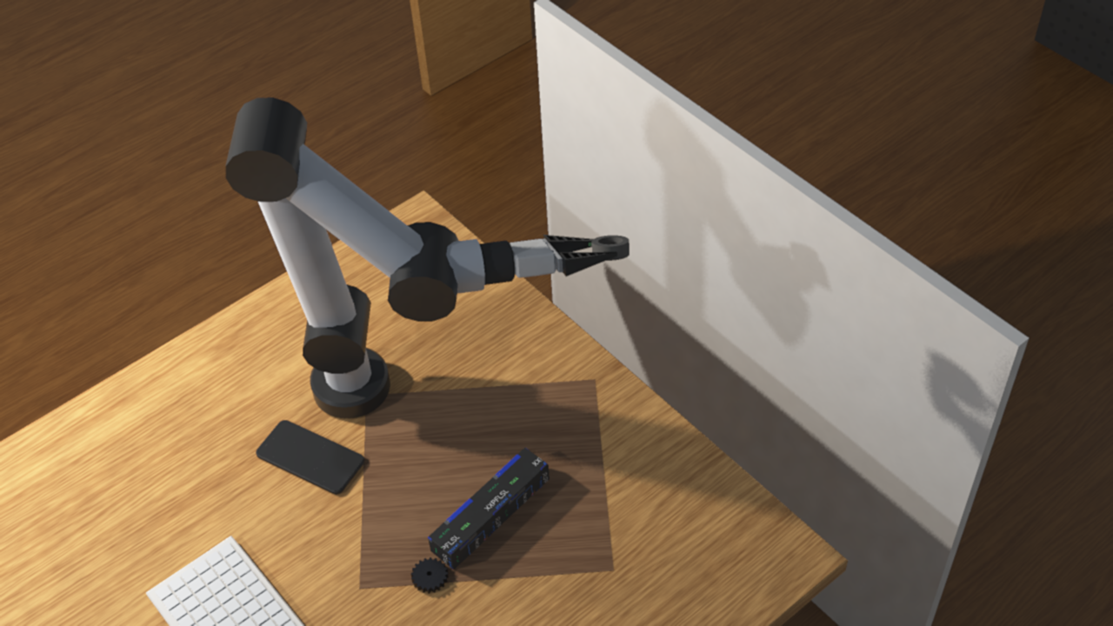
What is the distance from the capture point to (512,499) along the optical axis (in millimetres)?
1874

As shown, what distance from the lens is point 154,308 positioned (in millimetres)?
3109

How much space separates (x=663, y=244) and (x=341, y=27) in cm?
171.6

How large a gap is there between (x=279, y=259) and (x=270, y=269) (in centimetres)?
3.5

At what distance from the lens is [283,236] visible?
1759mm

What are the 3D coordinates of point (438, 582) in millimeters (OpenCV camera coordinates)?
(-152, 348, 1824)

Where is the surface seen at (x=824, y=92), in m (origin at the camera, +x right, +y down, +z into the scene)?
(0.663, -0.545, 3.486)

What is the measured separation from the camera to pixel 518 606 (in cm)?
180.8

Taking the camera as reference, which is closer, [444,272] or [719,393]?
[444,272]

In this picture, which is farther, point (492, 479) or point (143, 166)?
point (143, 166)

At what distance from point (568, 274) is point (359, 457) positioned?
0.43 metres

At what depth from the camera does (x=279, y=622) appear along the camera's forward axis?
1787 mm

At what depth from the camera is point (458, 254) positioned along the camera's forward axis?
5.726ft

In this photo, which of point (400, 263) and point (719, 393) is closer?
point (400, 263)

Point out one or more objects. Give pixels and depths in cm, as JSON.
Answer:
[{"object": "gear", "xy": [424, 577], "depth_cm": 182.9}, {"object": "box", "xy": [489, 508], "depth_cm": 186.2}]

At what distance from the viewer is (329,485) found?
1.93 meters

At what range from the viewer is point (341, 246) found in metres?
2.23

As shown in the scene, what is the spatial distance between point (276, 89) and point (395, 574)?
2.01 meters
